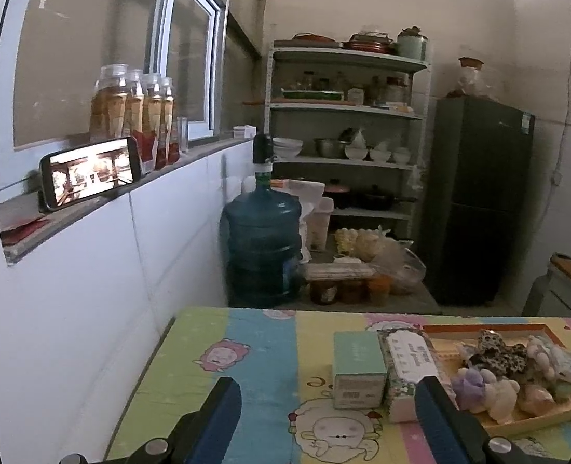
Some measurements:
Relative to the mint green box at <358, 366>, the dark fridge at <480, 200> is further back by 142 cm.
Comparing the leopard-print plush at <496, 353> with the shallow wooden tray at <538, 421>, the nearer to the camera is the shallow wooden tray.
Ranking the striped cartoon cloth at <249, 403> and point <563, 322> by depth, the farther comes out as point <563, 322>.
